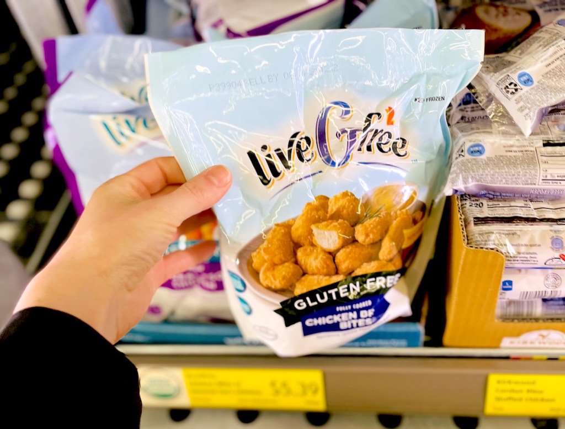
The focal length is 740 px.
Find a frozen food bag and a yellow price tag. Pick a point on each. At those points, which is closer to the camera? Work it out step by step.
Frozen food bag: at (318, 169), depth: about 63.8 cm
Yellow price tag: at (255, 388), depth: about 70.6 cm
Comparison: 63.8 < 70.6
Answer: frozen food bag
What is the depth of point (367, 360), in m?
0.684
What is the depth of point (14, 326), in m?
0.527
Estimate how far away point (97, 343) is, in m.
0.548
